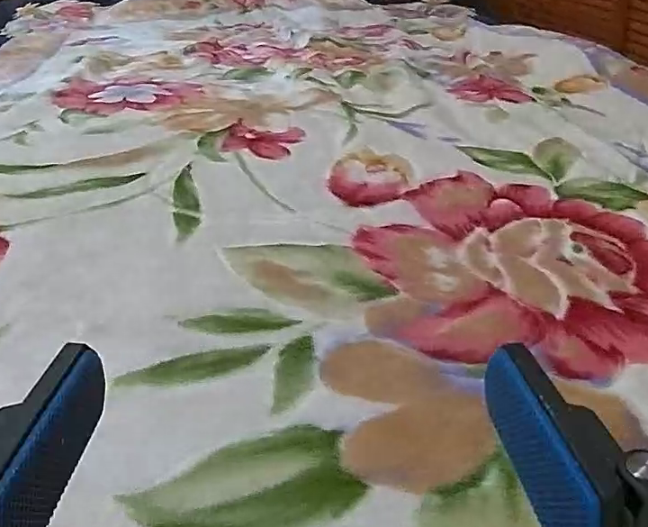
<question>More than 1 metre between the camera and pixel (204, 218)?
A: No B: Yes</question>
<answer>A: No</answer>
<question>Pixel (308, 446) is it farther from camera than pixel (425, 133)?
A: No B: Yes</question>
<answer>A: No</answer>
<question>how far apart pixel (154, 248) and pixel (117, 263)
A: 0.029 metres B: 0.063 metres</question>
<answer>A: 0.029 metres</answer>
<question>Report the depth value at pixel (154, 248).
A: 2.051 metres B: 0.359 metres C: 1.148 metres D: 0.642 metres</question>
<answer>B: 0.359 metres</answer>
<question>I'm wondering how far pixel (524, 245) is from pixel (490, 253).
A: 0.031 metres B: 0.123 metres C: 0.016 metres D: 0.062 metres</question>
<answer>A: 0.031 metres</answer>
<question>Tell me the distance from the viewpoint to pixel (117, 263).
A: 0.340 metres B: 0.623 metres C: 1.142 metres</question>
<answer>A: 0.340 metres</answer>
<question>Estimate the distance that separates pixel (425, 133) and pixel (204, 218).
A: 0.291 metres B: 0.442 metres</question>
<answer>A: 0.291 metres</answer>
